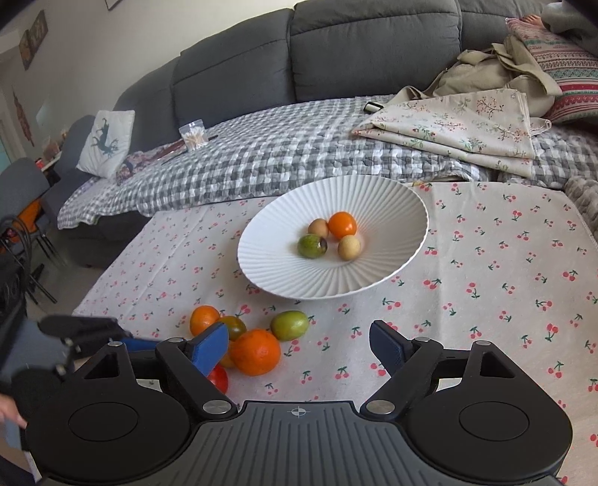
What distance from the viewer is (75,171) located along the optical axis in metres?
1.15

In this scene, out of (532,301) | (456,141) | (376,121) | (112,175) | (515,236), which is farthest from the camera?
(112,175)

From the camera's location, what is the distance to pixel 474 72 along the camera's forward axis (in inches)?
17.10

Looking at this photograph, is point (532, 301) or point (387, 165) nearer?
point (532, 301)

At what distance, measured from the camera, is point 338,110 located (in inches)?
26.08

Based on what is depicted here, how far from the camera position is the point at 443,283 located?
9.62 inches

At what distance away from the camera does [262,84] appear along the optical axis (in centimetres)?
84.9

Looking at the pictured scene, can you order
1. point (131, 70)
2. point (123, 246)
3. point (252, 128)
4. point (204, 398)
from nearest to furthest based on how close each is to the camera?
1. point (204, 398)
2. point (252, 128)
3. point (123, 246)
4. point (131, 70)

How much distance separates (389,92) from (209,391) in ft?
2.85

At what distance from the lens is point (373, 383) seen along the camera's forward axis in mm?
197

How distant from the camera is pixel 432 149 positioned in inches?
14.27

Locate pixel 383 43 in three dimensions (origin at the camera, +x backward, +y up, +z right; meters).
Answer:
(-0.616, 0.636, 0.247)

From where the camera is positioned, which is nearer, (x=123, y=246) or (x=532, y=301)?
(x=532, y=301)

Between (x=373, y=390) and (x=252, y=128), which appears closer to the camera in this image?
(x=373, y=390)

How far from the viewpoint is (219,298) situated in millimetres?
322

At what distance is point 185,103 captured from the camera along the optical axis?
3.314 feet

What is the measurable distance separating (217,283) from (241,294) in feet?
0.15

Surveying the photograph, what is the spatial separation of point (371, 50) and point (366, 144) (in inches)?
19.58

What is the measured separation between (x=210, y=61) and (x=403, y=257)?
114.8cm

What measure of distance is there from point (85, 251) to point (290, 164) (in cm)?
115.8

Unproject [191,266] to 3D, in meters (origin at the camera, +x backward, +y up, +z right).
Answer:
(-0.396, -0.011, -0.162)

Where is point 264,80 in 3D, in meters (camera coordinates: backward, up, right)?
(-0.841, 0.635, -0.128)

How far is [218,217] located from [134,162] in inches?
30.36
